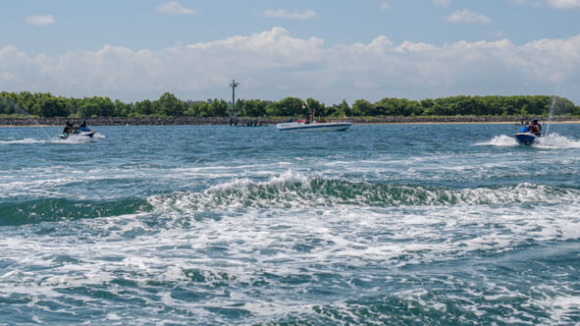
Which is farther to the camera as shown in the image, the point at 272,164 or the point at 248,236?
the point at 272,164

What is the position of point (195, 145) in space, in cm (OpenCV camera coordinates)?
(-868, -159, 6128)

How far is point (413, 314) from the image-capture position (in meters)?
8.66

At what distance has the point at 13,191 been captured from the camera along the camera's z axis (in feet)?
77.2

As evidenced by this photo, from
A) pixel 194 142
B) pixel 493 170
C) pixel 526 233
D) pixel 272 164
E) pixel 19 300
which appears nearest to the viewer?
pixel 19 300

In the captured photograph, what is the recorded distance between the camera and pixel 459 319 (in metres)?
8.44

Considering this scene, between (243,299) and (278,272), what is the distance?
1.76 m

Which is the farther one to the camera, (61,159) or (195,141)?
(195,141)

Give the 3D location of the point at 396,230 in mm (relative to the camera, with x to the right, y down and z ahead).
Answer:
(2536, 1594, 15436)

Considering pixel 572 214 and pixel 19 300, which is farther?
pixel 572 214

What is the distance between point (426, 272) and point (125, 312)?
4957mm

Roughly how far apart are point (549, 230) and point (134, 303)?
983 cm

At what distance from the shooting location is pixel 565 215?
1712cm

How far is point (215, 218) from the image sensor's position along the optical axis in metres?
17.6

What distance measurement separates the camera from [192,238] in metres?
14.8

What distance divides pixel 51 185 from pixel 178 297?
17737 mm

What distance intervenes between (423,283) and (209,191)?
39.7 ft

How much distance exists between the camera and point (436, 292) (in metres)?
9.69

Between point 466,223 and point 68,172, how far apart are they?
70.9ft

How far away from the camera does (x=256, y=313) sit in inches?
352

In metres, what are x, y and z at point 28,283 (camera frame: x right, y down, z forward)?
(-4.12, 1.90, 10.67)

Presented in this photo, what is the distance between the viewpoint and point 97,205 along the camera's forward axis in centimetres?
1974

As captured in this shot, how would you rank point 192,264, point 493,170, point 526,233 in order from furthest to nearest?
point 493,170 → point 526,233 → point 192,264
